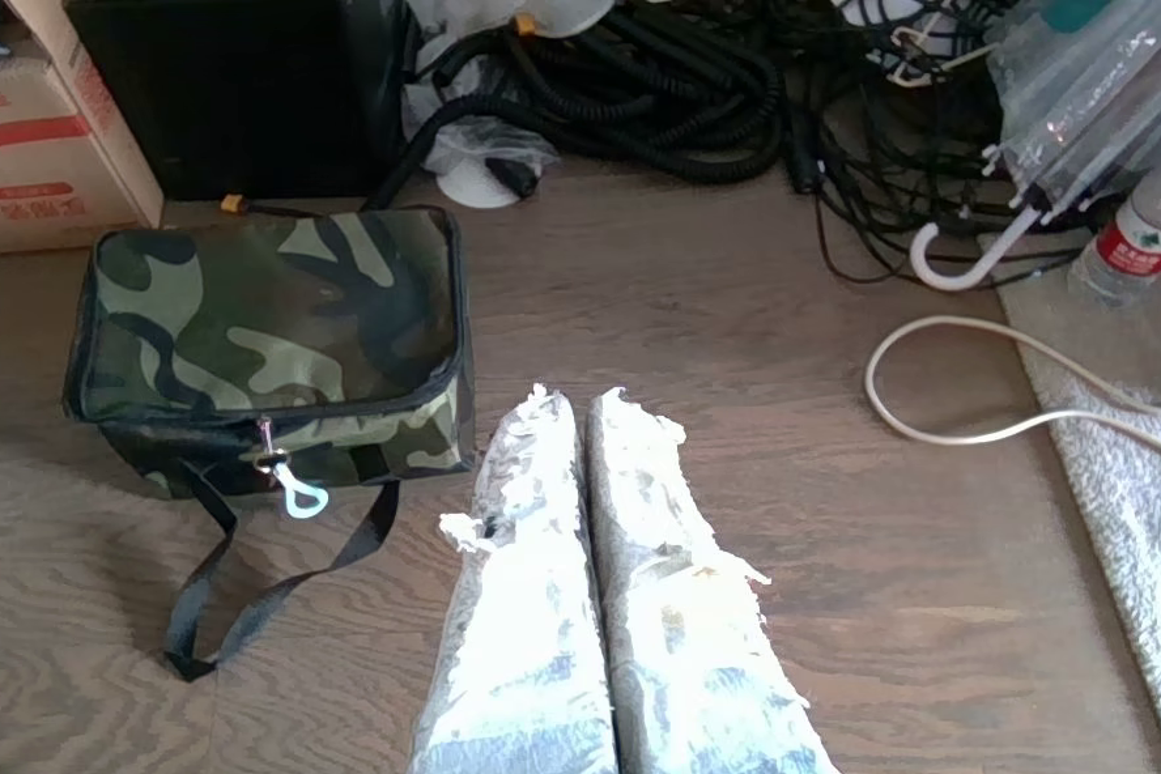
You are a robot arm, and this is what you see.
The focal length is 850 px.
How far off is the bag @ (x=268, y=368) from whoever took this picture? 66.3 centimeters.
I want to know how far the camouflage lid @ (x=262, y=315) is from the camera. 67.7 centimeters.
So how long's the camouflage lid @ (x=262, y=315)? 30.7 centimeters.
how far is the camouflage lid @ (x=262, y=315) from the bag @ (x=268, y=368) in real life 4.7 centimeters.
